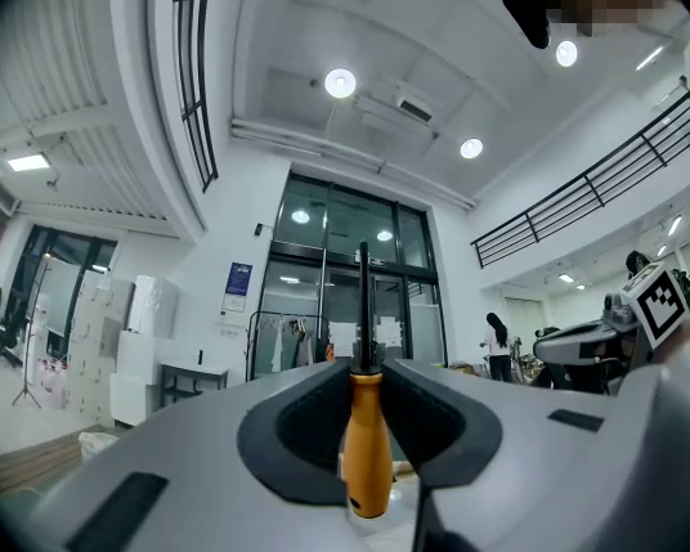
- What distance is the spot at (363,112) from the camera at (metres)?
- about 3.29 metres
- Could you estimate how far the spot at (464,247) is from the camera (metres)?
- about 4.27 metres
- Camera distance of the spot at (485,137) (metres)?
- about 3.24 metres
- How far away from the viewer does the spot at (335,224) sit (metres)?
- about 3.72 metres
